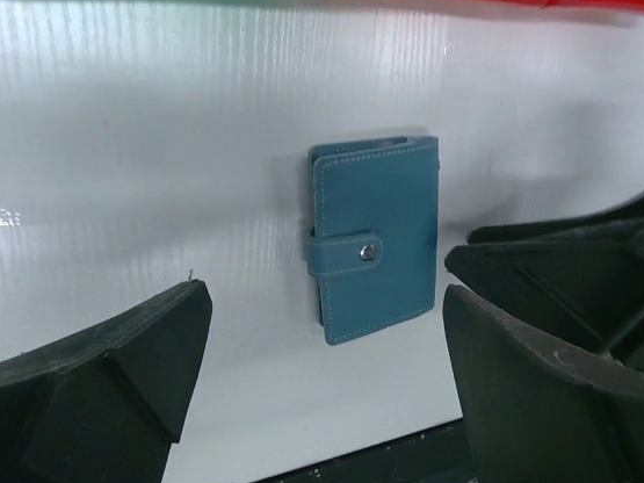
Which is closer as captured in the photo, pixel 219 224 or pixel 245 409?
pixel 219 224

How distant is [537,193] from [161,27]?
0.25m

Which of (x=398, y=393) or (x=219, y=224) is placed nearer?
(x=219, y=224)

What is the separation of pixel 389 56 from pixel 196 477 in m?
0.25

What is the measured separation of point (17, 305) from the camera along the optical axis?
194 mm

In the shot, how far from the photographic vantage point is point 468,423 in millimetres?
116

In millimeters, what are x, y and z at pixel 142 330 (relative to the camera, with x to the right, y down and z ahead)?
(-40, 20, 101)

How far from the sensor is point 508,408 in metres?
0.09

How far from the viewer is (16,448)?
0.208 ft

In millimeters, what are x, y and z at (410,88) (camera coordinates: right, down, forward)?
(47, -82, 241)

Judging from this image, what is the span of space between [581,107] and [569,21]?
0.06m

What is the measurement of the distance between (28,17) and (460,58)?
0.20 meters

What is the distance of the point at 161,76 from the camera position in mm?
190

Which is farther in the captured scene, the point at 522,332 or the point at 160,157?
the point at 160,157

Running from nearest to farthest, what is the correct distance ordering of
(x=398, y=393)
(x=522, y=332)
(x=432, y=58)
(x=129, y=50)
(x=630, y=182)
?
(x=522, y=332) < (x=129, y=50) < (x=432, y=58) < (x=398, y=393) < (x=630, y=182)

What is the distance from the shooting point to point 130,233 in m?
0.20

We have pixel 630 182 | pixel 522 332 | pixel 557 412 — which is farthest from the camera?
pixel 630 182

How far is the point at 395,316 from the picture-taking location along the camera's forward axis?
10.29 inches

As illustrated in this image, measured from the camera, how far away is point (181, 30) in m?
0.19

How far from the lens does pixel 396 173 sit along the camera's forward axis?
232 millimetres

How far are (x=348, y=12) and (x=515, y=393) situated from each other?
0.625ft

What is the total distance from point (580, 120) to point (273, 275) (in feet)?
0.77

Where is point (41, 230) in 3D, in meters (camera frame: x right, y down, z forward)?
(-0.115, -0.005, 0.189)
